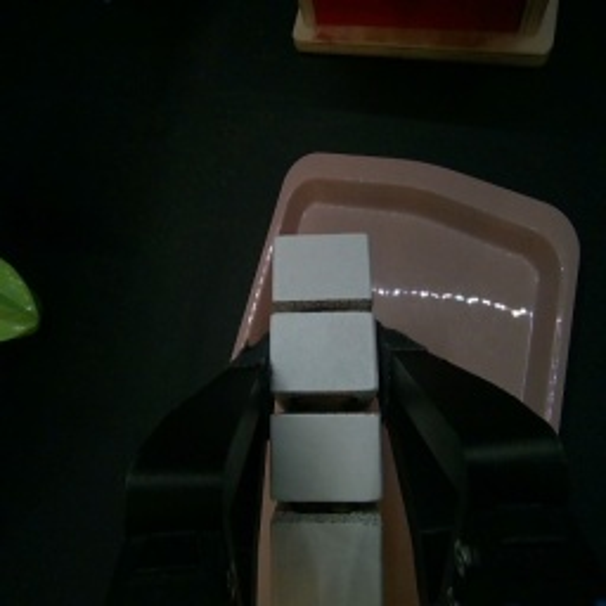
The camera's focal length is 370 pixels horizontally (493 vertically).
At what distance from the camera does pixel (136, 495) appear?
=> 7.0 centimetres
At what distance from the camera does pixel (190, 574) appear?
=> 6.6 centimetres
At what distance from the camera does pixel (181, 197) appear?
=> 23.9 centimetres
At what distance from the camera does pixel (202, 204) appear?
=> 23.4 centimetres
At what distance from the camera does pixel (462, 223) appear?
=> 19.1 centimetres
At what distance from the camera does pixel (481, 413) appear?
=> 8.2 centimetres
